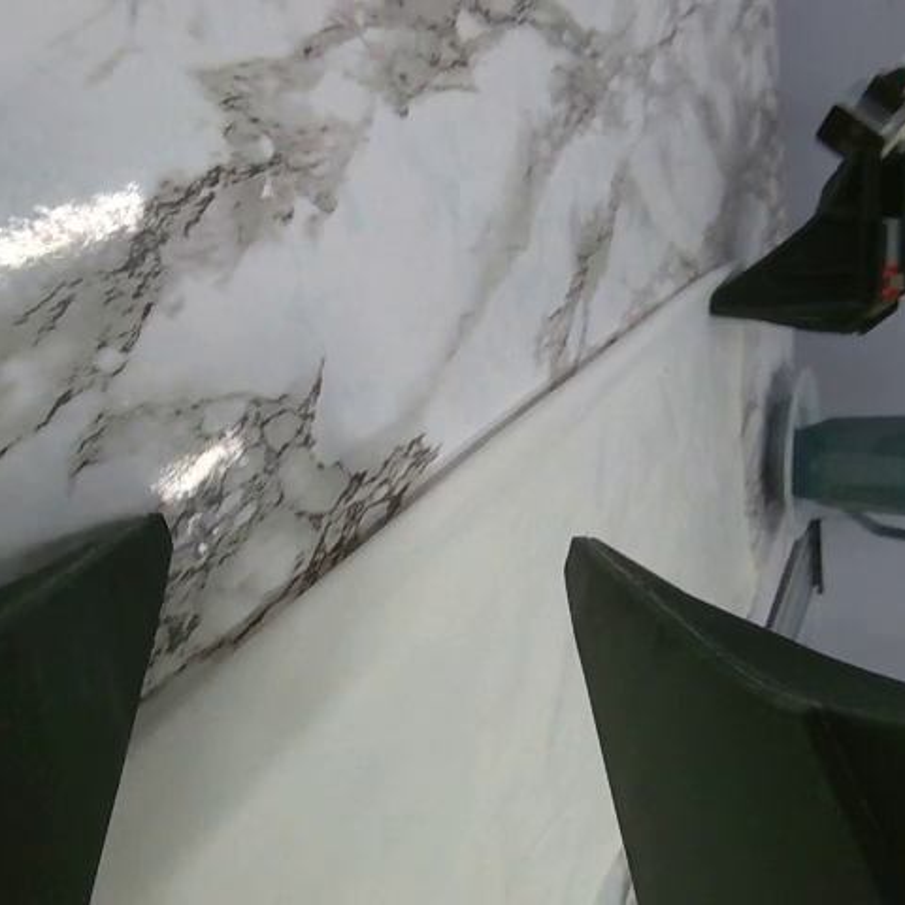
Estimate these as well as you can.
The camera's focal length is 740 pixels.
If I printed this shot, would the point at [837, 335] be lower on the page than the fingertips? No.
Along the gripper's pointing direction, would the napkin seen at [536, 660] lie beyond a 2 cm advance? Yes.
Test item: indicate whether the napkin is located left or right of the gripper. Right.
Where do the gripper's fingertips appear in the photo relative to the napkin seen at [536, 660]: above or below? Above.
